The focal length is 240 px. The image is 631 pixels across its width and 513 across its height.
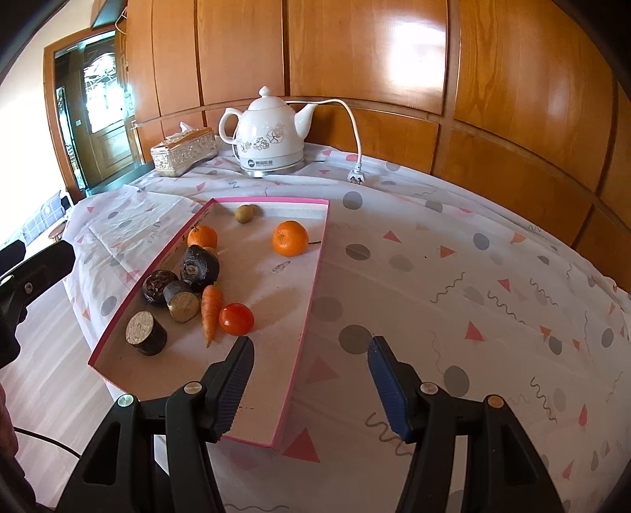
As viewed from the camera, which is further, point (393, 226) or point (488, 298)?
point (393, 226)

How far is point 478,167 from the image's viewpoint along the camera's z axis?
36.7cm

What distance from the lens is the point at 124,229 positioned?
14.53 inches

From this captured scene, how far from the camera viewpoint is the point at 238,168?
53.3cm

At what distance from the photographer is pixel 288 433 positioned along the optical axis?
150mm

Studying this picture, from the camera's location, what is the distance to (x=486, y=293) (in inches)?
9.92

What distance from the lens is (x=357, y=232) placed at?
323 mm

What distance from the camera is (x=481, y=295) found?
0.250 meters

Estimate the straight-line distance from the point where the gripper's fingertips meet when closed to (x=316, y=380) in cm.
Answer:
7.1

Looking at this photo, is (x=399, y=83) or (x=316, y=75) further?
(x=316, y=75)

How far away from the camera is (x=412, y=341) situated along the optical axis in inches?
8.17

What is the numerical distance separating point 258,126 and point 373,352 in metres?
0.472

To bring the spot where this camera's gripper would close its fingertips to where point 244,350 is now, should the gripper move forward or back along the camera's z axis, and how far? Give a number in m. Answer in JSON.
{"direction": "back", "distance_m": 0.028}

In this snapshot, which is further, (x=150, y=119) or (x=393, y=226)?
(x=150, y=119)

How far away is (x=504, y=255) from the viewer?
0.298 meters

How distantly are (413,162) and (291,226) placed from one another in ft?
1.175

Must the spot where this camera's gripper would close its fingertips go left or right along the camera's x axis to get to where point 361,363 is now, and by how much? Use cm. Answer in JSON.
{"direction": "right", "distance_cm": 4.2}

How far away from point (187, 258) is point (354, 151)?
0.452 metres

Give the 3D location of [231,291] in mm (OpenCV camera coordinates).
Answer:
(-83, 16, 247)

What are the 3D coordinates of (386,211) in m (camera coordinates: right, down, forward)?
(0.120, -0.101, 0.357)

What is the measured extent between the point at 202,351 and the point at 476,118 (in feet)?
1.853

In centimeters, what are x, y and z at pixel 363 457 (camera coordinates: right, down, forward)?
(3.8, 13.0, 13.5)

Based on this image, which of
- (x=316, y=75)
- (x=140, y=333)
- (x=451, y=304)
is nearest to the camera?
(x=140, y=333)

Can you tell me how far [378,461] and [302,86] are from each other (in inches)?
26.75

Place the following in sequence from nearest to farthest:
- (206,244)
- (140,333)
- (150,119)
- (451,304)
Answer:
(140,333) → (451,304) → (206,244) → (150,119)

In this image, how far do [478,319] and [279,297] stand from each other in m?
0.224

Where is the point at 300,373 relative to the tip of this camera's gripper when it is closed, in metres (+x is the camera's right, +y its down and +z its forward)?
(-0.009, 0.043, 0.056)
